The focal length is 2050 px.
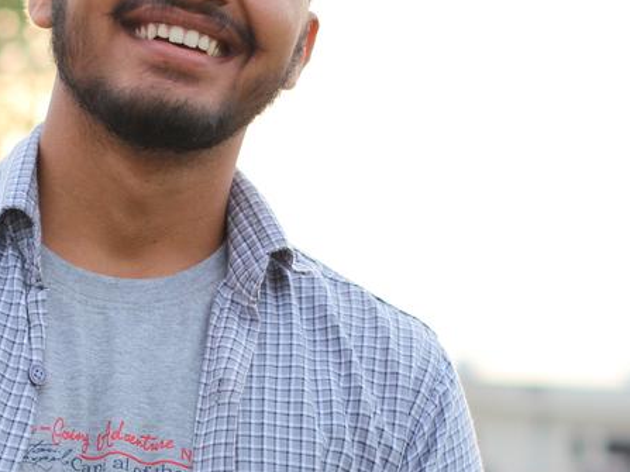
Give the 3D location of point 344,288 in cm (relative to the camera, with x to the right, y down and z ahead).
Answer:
(3, 6, 231)

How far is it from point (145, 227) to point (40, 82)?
34.6 ft

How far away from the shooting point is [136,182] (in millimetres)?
2155

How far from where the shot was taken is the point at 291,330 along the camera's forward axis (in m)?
2.20

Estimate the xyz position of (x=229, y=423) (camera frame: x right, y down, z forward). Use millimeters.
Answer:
(-86, 187, 2049)

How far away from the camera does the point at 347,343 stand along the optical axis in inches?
87.3

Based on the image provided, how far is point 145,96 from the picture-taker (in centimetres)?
210

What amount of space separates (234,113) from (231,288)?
19cm

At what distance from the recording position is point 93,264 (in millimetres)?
2170

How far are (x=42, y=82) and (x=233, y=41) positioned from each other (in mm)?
10631

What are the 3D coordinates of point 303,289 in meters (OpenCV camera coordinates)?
(-0.01, 0.06, 2.26)

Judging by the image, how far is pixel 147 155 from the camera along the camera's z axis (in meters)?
2.14

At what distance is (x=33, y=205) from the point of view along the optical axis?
2.16m

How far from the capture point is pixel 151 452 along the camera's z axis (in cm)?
202

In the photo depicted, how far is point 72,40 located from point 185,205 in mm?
215

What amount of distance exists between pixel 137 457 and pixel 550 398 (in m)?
35.2

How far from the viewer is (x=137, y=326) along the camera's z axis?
6.96 feet
